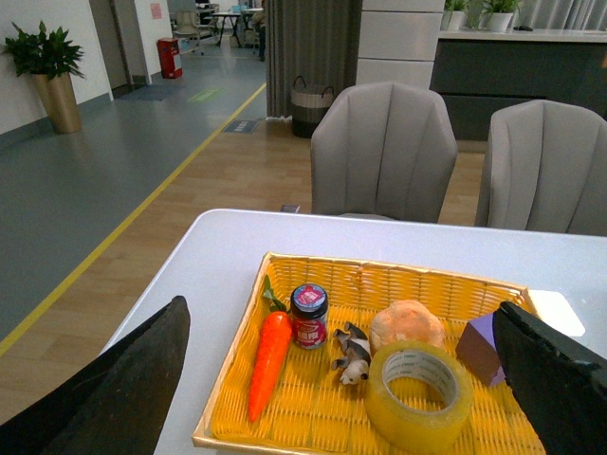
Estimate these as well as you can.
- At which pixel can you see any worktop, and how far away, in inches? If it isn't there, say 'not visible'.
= (229, 246), 29.0 inches
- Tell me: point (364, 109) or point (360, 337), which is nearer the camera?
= point (360, 337)
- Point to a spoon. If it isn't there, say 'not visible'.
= not visible
